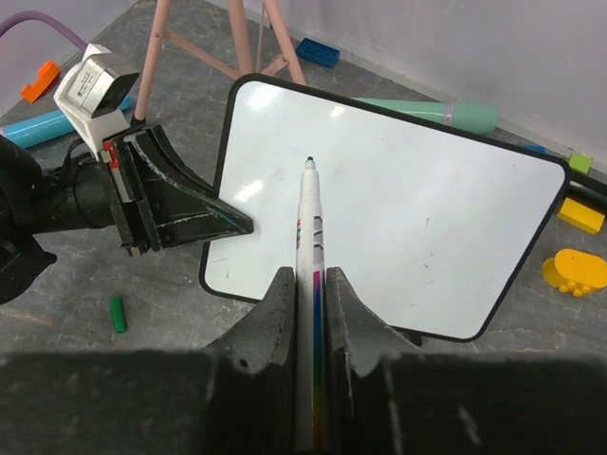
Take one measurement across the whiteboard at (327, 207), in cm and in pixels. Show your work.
Actual span ≈ 28.9 cm
Edges: (215, 179), (523, 257)
Span in pixels = √((523 - 215)² + (257 - 179)²) = 318 px
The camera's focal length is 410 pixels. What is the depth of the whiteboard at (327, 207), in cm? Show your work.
Distance from the camera = focal length · actual span / span in pixels = 410 · 28.9 / 318 = 37.3 cm
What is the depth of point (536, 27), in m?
0.472
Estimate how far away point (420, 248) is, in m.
0.377
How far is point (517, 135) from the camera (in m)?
0.577
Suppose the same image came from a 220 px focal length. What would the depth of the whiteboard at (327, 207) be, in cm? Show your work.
Distance from the camera = focal length · actual span / span in pixels = 220 · 28.9 / 318 = 20.0 cm
